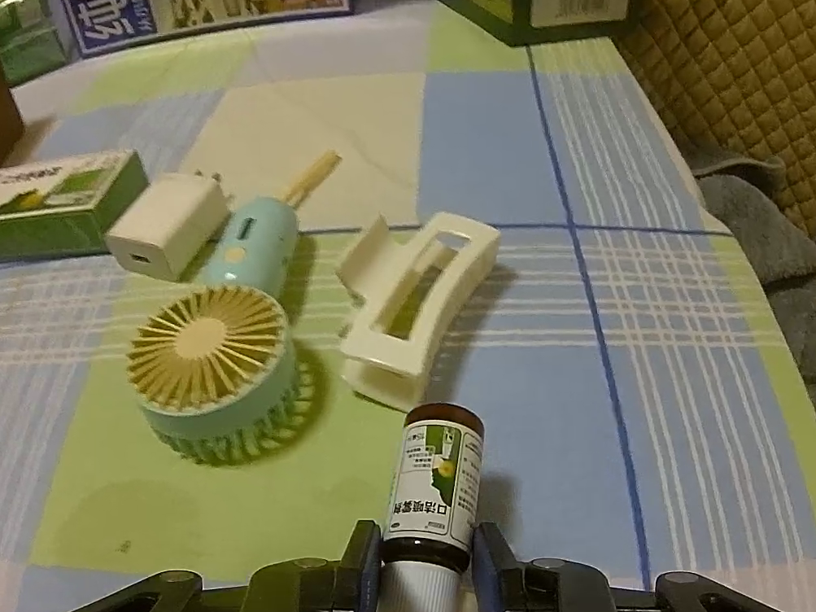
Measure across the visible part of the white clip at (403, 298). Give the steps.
Real span ≈ 4.7 cm
Endpoints: (339, 263), (448, 323)
Span in pixels = √((448 − 339)² + (323 − 263)²) = 124 px
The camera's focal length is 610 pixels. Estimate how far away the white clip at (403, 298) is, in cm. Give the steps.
Distance = focal length × real span / span in pixels = 610 × 4.7 / 124 = 23.1 cm
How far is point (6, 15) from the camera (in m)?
0.391
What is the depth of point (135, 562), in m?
0.191
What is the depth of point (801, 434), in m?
0.215
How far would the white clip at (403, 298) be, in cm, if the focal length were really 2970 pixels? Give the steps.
Distance = focal length × real span / span in pixels = 2970 × 4.7 / 124 = 112.6 cm
